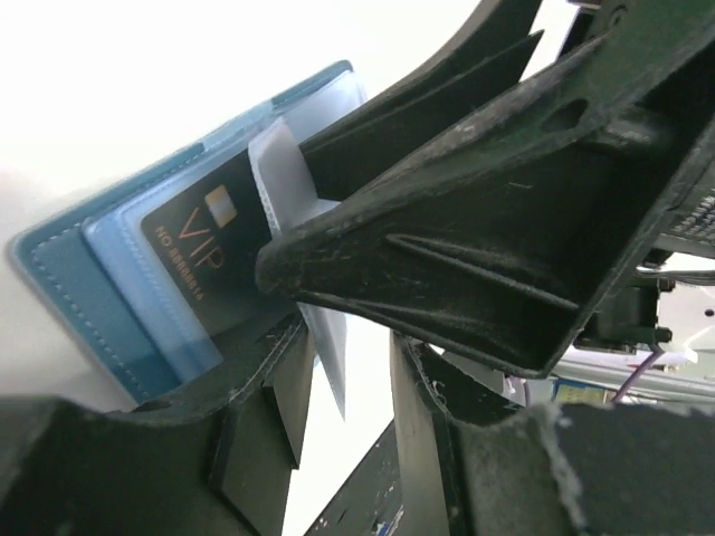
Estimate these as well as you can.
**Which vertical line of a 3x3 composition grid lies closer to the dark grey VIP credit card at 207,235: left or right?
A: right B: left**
B

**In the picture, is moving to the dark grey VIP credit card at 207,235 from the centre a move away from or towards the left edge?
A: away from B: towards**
B

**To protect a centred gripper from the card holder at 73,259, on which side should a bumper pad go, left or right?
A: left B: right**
A

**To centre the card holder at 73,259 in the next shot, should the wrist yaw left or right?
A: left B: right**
A

